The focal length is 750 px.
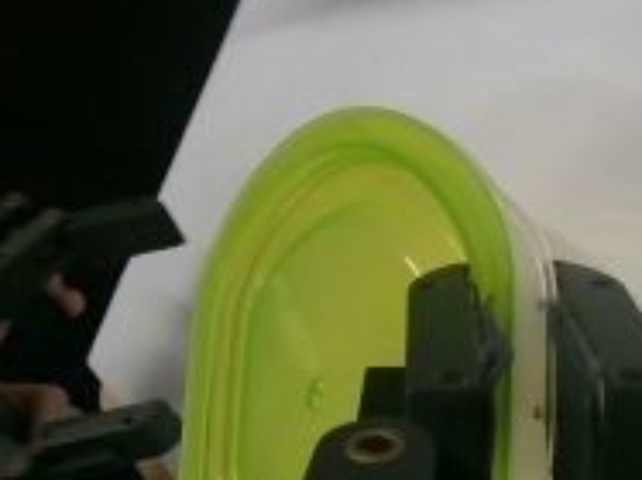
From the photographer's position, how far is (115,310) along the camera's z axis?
1.544 feet

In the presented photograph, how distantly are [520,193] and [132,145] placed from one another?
3.412 ft

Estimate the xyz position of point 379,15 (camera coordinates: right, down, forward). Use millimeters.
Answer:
(25, -91, 307)

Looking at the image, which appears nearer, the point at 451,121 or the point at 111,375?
the point at 451,121

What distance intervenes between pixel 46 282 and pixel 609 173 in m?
0.227

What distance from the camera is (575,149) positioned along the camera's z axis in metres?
0.191

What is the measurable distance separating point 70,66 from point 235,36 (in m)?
0.751

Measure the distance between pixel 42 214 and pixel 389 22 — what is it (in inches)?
6.26

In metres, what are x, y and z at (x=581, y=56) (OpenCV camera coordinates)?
(0.072, -0.051, 0.200)

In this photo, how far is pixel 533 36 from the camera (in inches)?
8.67

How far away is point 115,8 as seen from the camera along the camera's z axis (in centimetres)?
111.5

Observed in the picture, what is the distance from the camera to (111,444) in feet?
0.809

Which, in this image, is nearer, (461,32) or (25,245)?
(461,32)

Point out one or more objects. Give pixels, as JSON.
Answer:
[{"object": "green bowl", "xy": [351, 389]}]

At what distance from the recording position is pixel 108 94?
3.780 feet

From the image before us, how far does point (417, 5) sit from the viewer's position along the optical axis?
28.3 cm

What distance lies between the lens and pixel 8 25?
3.590 ft

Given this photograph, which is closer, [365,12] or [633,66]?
[633,66]
